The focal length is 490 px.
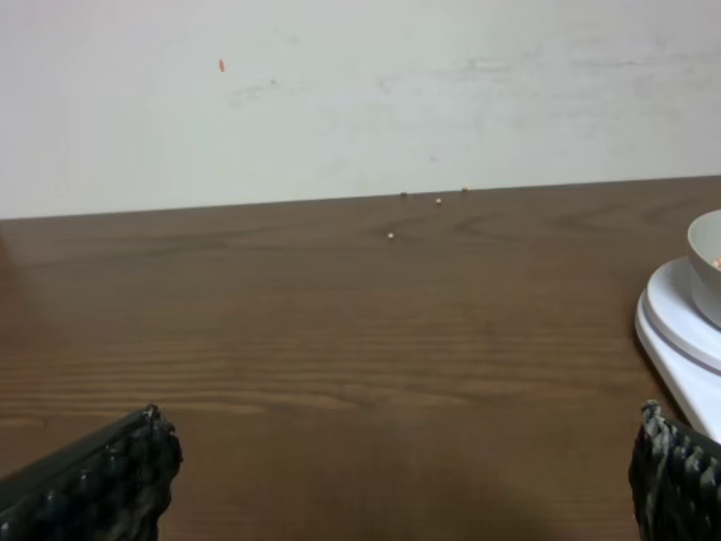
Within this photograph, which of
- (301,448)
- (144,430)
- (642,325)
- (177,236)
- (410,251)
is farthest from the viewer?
(177,236)

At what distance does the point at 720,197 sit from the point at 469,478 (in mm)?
475

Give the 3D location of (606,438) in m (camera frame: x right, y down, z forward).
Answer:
(0.143, 0.098, 0.270)

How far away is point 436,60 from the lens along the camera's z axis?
52.4 cm

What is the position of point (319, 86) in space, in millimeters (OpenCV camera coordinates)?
(-45, -205, 549)

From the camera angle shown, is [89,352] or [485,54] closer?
[89,352]

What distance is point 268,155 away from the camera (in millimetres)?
595

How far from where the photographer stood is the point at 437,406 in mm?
308

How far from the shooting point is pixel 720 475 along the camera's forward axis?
0.068 m

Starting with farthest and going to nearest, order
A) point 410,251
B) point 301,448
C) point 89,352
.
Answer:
point 410,251 → point 89,352 → point 301,448

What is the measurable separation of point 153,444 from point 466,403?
0.792ft

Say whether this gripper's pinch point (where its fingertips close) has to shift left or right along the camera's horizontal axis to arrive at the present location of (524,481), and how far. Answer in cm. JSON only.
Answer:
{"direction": "right", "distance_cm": 8.0}

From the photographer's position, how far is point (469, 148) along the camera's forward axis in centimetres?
57.1

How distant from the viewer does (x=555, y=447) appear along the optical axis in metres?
0.270

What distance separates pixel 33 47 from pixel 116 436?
0.620m

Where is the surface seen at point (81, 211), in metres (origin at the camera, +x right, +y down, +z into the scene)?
(-0.351, -0.075, 0.652)

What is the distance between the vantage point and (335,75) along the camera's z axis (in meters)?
0.542

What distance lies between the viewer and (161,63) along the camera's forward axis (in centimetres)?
55.1

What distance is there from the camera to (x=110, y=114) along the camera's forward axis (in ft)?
1.919

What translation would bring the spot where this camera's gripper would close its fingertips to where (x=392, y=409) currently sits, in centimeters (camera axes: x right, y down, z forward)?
(1.3, 5.5, 21.5)

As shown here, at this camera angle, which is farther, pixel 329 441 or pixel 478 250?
pixel 478 250

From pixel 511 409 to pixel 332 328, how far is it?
15.4 cm

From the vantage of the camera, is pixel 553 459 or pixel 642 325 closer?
pixel 553 459

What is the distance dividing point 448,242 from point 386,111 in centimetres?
17.7

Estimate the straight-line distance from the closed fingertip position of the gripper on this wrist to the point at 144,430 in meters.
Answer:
0.047

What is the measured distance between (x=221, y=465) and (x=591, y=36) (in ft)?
1.744

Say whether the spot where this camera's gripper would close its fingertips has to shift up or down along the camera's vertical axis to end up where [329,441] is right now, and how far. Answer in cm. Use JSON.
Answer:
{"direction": "down", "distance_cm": 6.9}
